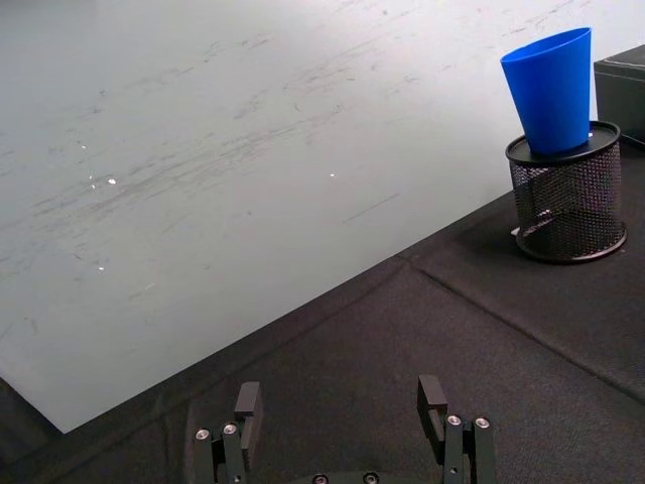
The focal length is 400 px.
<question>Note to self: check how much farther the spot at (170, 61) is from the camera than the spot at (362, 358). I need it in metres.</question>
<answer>~0.232 metres</answer>
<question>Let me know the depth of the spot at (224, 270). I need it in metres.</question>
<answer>~0.695 metres</answer>
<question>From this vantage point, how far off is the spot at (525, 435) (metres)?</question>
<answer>~0.232 metres</answer>
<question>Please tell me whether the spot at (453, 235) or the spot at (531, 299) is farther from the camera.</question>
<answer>the spot at (453, 235)</answer>
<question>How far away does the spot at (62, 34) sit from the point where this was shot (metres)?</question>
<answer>~0.525 metres</answer>
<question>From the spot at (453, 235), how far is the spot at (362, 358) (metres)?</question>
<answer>~0.196 metres</answer>
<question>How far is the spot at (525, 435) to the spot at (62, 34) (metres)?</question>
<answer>~0.673 metres</answer>
